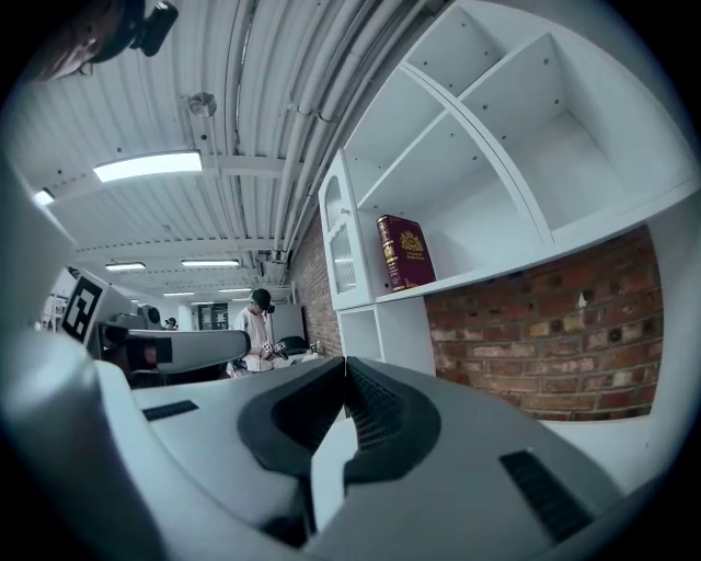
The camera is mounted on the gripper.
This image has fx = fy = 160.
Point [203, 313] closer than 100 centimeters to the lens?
No.

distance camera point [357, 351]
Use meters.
0.683 meters.

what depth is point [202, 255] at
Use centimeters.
289.9 centimeters.

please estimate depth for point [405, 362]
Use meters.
0.472 meters.

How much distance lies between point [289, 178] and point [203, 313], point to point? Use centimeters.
403.5 centimeters.

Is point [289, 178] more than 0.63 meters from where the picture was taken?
Yes.

